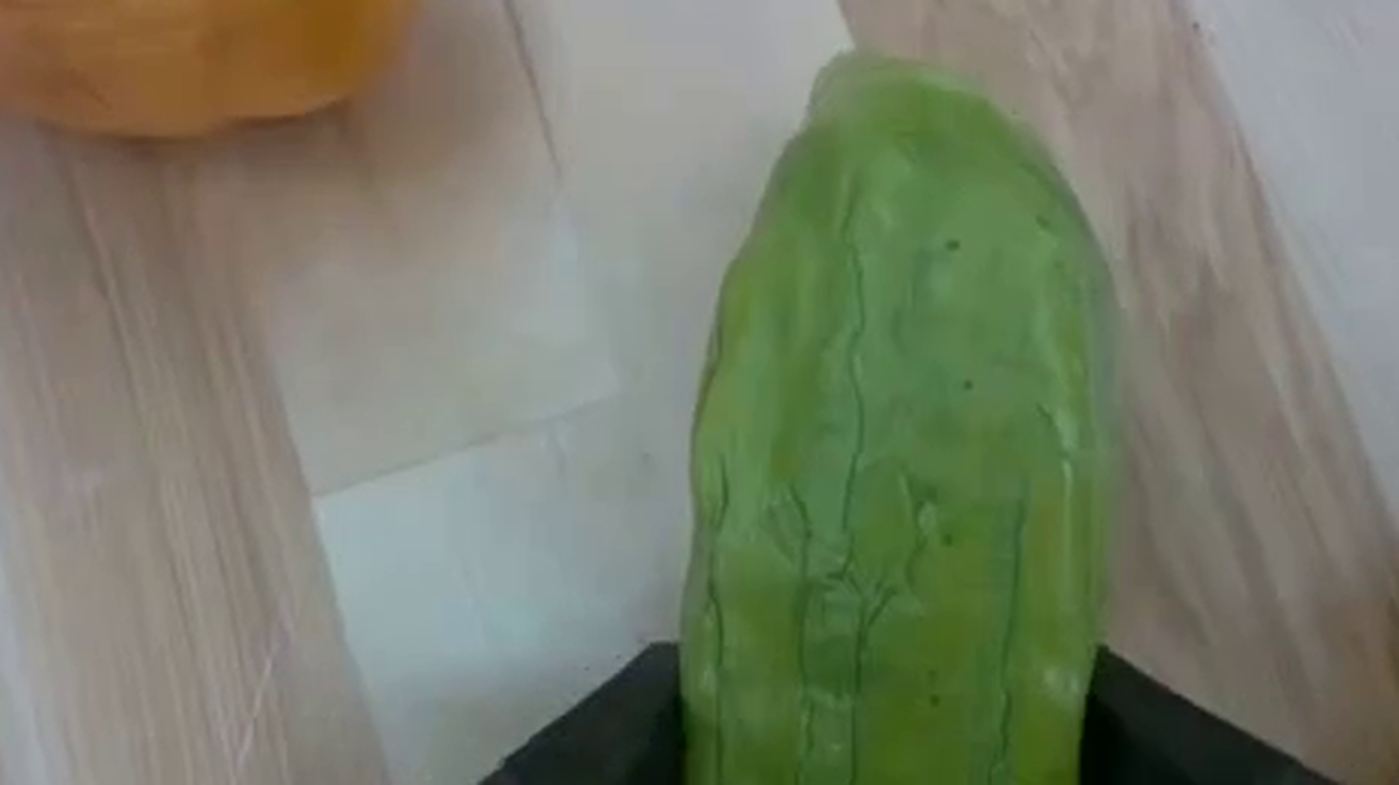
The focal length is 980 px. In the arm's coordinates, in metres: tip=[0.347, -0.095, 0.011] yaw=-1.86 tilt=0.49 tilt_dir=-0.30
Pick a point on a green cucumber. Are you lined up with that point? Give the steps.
Green cucumber: pixel (895, 514)
Where the gripper would land: (870, 692)
Offset right in the image ≈ 0.000 m
Offset up in the image ≈ 0.016 m
Image right, in the arm's axes = (cos(yaw), sin(yaw)) = (cos(-1.86), sin(-1.86)) = (-0.285, -0.958)
Image up, in the arm's axes = (-sin(yaw), cos(yaw)) = (0.958, -0.285)
Move = offset right × image right + offset up × image up = 0.000 × (-0.285, -0.958) + 0.016 × (0.958, -0.285) = (0.015, -0.005) m
New position = tip + move = (0.347, -0.095) + (0.015, -0.005) = (0.362, -0.100) m
Length of the move = √(0.015² + (-0.005)²) = 0.016 m
Lined up (within 0.02 m)? 0.016 < 0.02, so yes
